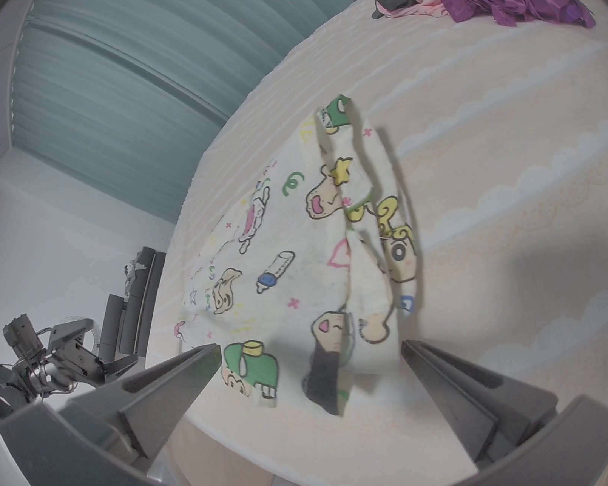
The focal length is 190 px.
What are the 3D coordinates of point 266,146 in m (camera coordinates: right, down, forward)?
(-0.070, -0.181, 0.343)

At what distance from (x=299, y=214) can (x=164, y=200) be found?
7.837ft

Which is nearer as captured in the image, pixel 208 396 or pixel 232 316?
pixel 232 316

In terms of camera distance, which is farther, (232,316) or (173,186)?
(173,186)

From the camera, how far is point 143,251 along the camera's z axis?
73.62 inches

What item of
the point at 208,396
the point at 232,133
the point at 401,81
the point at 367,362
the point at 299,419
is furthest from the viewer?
the point at 232,133

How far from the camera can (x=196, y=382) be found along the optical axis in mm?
65

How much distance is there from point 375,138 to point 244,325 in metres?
0.166

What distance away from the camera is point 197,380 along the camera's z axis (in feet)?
0.216

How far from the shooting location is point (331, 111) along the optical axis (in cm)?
13.0

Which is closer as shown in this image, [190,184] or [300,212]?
[300,212]

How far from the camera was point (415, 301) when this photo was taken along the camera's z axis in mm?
96

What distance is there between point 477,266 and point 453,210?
36 mm

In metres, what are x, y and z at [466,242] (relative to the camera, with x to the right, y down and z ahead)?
(0.088, -0.001, 0.086)

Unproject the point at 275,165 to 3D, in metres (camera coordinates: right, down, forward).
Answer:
(-0.025, -0.066, 0.160)

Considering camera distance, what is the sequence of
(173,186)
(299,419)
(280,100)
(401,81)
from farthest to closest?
(173,186) > (280,100) > (401,81) > (299,419)

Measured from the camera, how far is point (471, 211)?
8.9 cm

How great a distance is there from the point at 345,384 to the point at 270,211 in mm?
130

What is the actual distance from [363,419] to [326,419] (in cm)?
2.7

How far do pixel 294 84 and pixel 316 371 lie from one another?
1.850 feet

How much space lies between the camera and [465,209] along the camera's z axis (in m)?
0.092

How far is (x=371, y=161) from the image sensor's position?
0.417 feet

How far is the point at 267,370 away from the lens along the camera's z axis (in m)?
0.096
